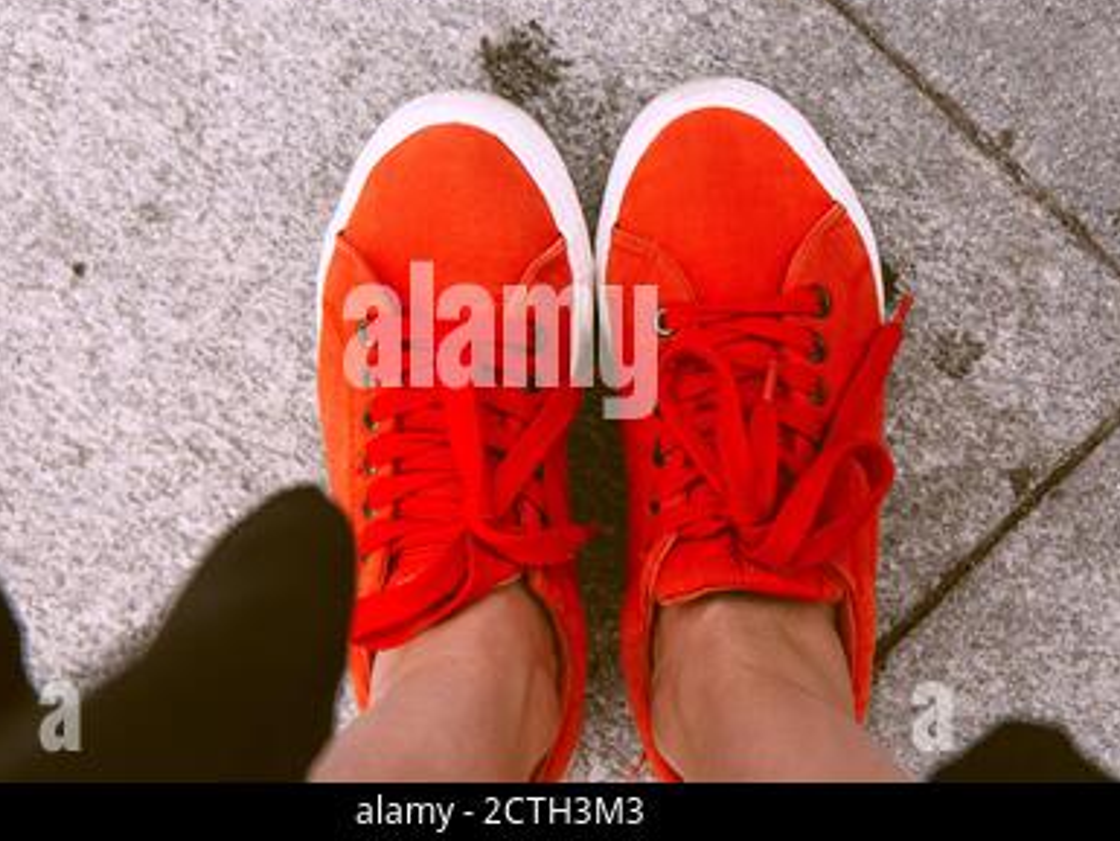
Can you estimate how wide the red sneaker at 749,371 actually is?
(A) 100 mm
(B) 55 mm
(A)
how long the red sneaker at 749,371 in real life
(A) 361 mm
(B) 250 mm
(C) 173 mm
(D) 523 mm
(B)
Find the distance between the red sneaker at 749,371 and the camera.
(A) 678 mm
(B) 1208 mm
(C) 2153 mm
(A)
